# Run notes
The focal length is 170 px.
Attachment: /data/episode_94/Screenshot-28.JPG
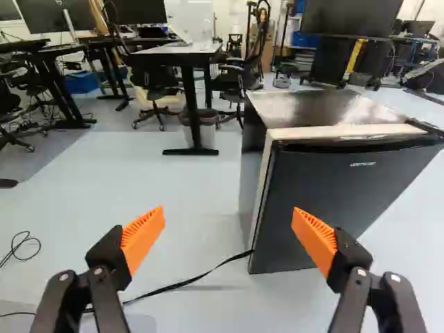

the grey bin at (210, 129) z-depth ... 153 cm.
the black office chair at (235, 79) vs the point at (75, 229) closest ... The point at (75, 229).
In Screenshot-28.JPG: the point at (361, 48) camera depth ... 337 cm.
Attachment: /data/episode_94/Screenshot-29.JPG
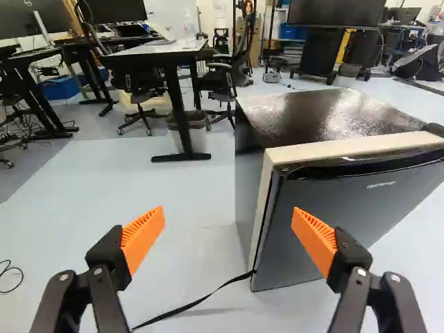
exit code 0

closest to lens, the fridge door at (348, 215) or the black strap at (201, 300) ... The fridge door.
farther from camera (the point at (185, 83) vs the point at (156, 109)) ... The point at (185, 83).
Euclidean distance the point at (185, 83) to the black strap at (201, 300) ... 399 cm.
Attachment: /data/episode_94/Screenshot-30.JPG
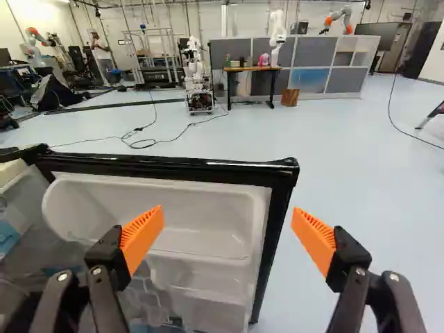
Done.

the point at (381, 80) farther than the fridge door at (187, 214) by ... 534 cm.
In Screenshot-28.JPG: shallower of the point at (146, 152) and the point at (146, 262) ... The point at (146, 262).
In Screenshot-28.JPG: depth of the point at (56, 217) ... 113 cm.
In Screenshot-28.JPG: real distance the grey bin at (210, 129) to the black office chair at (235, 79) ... 61 cm.
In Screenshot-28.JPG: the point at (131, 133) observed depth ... 206 cm.
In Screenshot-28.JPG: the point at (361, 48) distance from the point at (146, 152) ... 468 cm.
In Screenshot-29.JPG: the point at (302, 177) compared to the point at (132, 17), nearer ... The point at (302, 177).
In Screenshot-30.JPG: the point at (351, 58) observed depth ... 330 cm.
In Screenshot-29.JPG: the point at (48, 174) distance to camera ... 151 cm.
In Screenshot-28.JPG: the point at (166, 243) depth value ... 100 cm.
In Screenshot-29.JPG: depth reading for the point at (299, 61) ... 405 cm.
